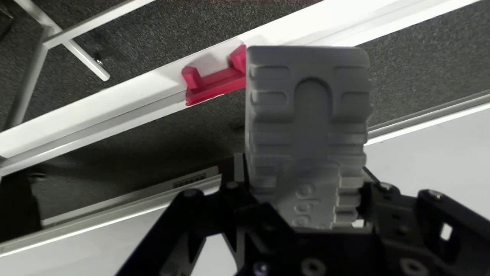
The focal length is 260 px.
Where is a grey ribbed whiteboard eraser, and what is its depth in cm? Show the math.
Position in the image: (309, 115)
Endpoints: (245, 136), (366, 138)
Span in the image = √((366 − 245)² + (138 − 136)²) = 121 px
Actual span ≈ 5.8 cm
Depth = focal length × actual span ÷ span in the image = 260 × 5.8 ÷ 121 = 12.5 cm
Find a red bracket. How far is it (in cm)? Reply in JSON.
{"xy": [214, 82], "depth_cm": 46.4}
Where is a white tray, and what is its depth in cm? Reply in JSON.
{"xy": [95, 103], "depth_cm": 49.8}
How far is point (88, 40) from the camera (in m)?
1.115
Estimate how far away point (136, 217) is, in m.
0.415
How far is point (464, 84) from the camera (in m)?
1.476
